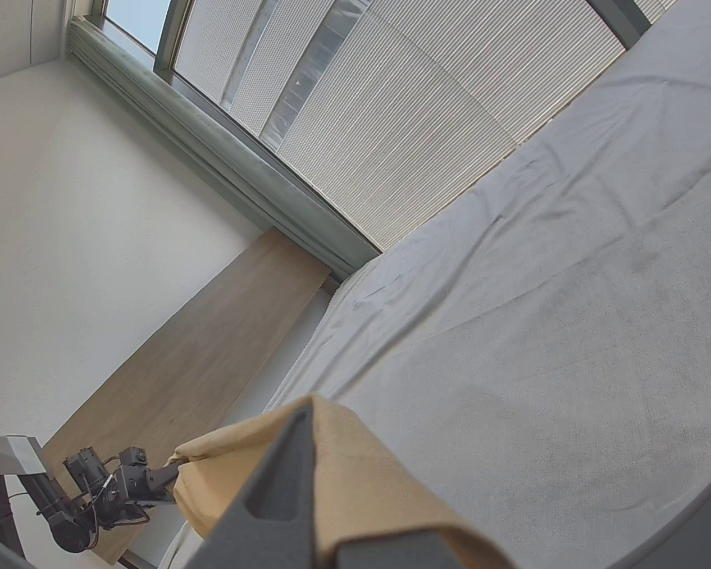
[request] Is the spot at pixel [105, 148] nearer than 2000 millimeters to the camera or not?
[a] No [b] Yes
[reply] [b]
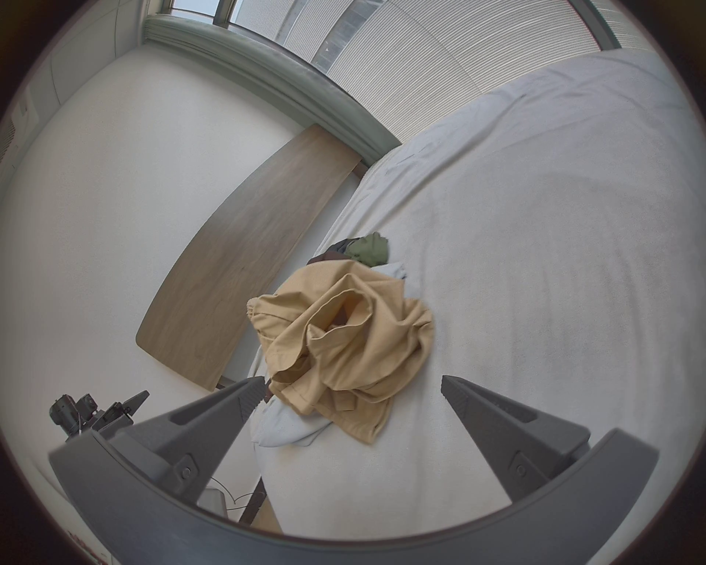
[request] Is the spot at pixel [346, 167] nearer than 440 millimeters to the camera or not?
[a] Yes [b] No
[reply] [b]
